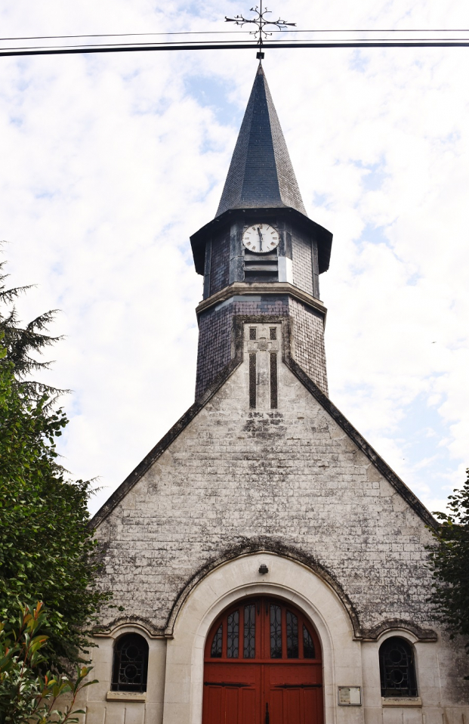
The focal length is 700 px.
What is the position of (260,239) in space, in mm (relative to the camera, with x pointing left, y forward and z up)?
(-690, 18780, 3302)

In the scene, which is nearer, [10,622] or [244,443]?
[10,622]

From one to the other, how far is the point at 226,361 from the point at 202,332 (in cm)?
186

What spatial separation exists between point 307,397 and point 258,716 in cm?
627

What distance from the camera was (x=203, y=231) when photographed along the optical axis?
65.5 ft

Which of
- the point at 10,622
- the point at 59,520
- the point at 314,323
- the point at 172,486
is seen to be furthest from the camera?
the point at 314,323

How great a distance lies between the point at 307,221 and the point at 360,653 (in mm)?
11311

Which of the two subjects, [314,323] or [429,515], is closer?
[429,515]

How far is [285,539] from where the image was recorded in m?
13.6

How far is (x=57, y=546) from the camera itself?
37.7 ft

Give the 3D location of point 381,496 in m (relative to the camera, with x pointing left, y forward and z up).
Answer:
(-2.93, 13.91, -2.66)

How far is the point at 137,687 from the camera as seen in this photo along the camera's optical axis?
12.8 meters

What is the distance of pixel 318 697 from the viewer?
12.7m

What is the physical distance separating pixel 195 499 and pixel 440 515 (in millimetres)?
4688

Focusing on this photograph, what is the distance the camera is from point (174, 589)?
43.3 feet

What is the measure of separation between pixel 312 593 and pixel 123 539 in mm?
3757

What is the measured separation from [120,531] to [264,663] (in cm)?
366

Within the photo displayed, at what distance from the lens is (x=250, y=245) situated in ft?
61.4

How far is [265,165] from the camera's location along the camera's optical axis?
21.0 meters

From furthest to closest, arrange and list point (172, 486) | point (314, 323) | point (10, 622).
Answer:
point (314, 323), point (172, 486), point (10, 622)

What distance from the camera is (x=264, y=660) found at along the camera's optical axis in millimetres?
13030

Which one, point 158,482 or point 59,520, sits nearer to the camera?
point 59,520

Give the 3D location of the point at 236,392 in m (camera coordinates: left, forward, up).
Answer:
(-0.05, 15.24, -0.67)
